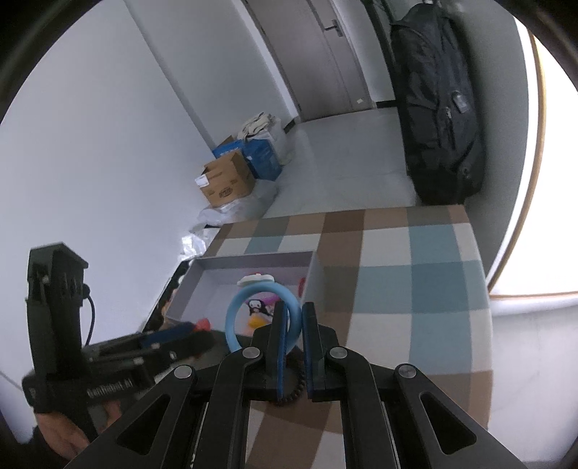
| pixel (202, 224) distance from viewpoint | 118.3 centimetres |
| Euclidean distance pixel (196, 167) to pixel (299, 424) | 133.1 centimetres |
| depth to pixel (299, 424) | 16.0 centimetres |
